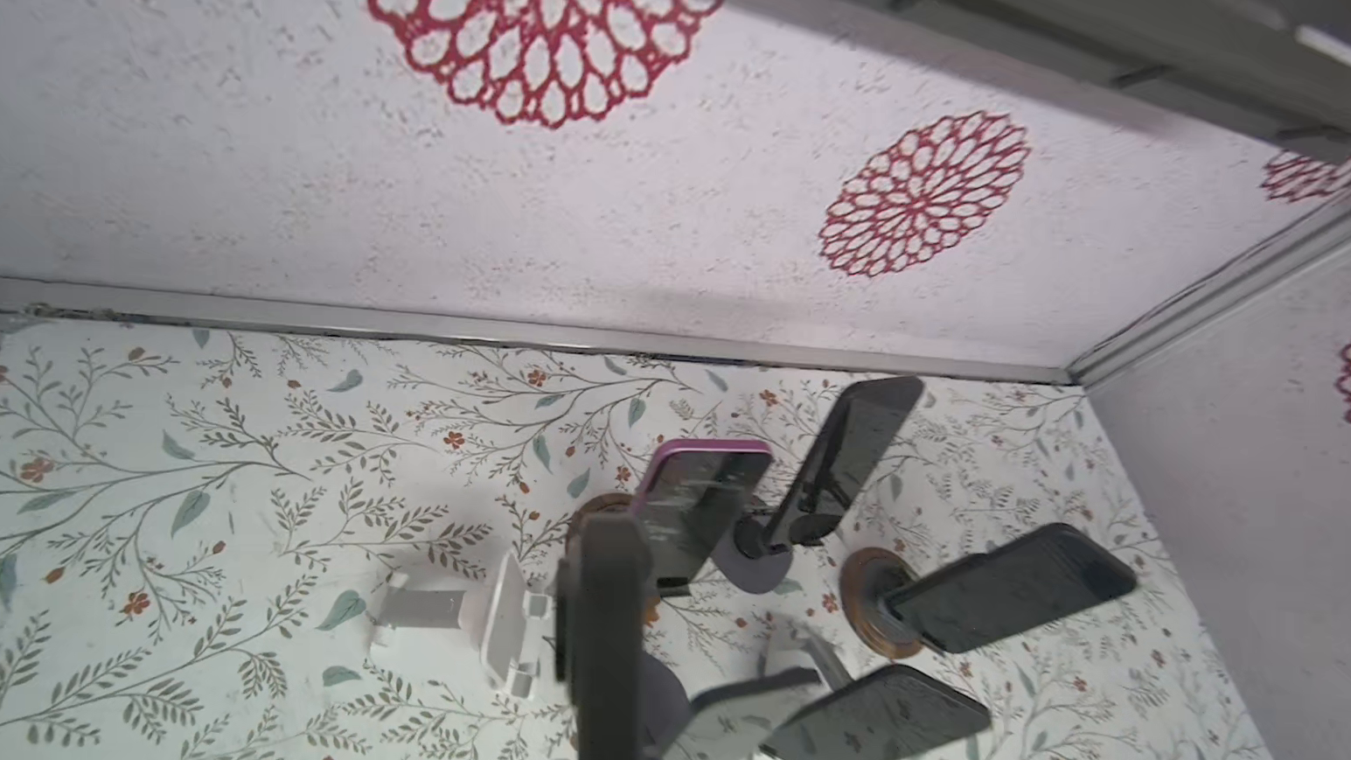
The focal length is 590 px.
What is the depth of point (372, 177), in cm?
41.1
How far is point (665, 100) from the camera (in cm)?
39.7
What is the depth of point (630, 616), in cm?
6.9
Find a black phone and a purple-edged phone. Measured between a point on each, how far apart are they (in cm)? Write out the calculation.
Black phone: at (873, 407), depth ≈ 37.4 cm
Purple-edged phone: at (692, 498), depth ≈ 33.9 cm
Difference in the image plane ≈ 13.2 cm
Depth difference = 37.4 − 33.9 = 3.5 cm
Straight-line distance = √(difference in the image plane² + depth difference²) = √(13.2² + 3.5²) = 13.7 cm
